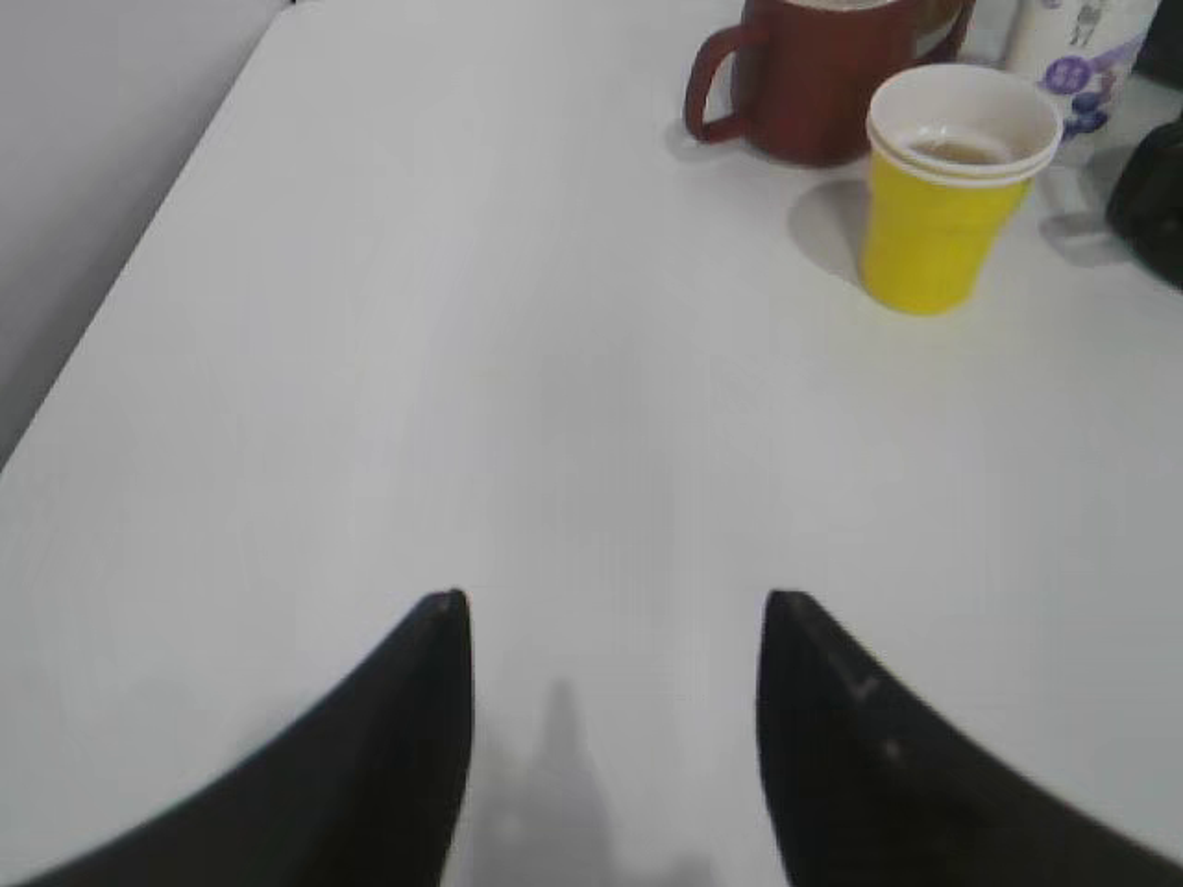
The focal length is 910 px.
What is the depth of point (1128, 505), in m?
0.329
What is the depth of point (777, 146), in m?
0.469
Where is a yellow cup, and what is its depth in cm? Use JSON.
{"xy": [947, 211], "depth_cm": 35.1}
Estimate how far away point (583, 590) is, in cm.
31.6
